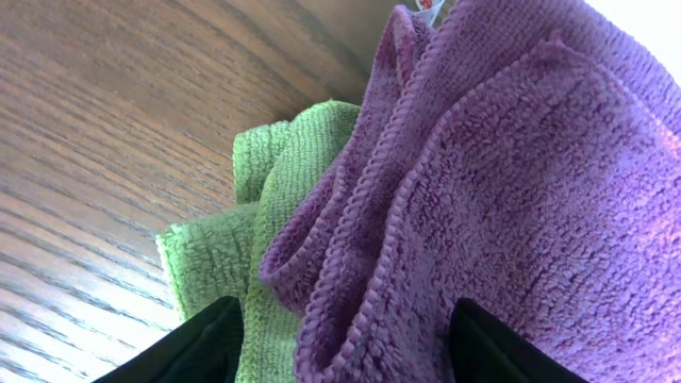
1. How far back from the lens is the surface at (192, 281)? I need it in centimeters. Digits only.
10.4
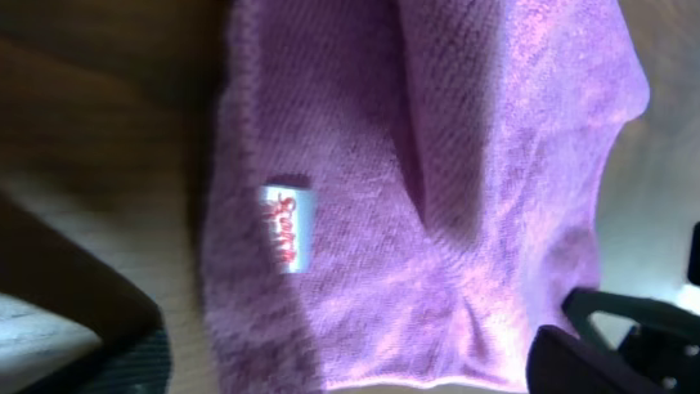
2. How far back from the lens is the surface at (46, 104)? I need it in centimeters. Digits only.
6.7
